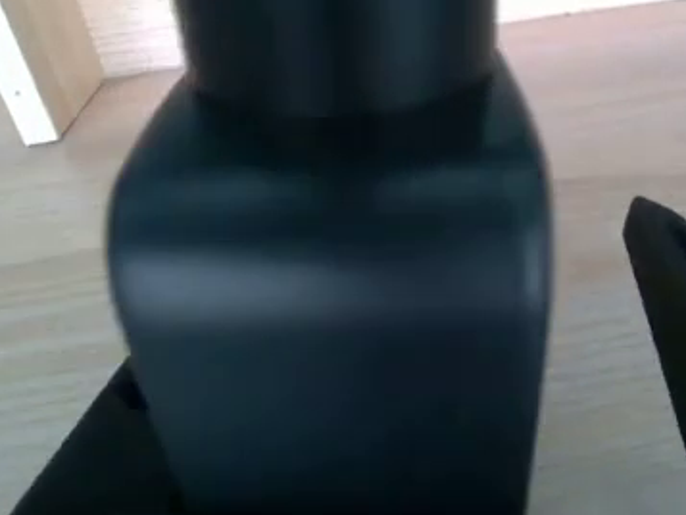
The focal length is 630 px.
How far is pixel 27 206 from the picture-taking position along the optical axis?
32.4 centimetres

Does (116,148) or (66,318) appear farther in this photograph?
(116,148)

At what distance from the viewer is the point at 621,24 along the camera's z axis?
401 millimetres

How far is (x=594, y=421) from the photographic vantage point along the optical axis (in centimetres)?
17.0

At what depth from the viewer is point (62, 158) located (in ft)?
1.180

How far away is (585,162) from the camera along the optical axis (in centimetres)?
28.5

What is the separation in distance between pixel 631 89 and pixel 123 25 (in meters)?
0.311

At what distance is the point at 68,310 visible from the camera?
0.810 feet

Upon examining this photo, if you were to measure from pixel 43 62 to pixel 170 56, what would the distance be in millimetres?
84

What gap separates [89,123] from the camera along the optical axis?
1.267 ft

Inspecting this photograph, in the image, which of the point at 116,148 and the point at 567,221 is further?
the point at 116,148

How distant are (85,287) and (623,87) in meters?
0.289

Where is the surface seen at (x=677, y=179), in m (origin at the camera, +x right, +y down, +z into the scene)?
(0.148, -0.034, 0.262)

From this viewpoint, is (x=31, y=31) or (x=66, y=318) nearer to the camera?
(x=66, y=318)

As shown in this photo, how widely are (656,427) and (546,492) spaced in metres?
0.037

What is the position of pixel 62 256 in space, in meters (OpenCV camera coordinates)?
(-0.116, 0.000, 0.279)

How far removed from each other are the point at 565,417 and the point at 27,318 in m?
0.194

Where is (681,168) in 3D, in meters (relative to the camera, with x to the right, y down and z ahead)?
(0.153, -0.040, 0.269)

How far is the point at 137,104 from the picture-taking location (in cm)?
39.9

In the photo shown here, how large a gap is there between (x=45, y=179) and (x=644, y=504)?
31.6 centimetres

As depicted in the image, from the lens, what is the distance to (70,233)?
29.5 centimetres
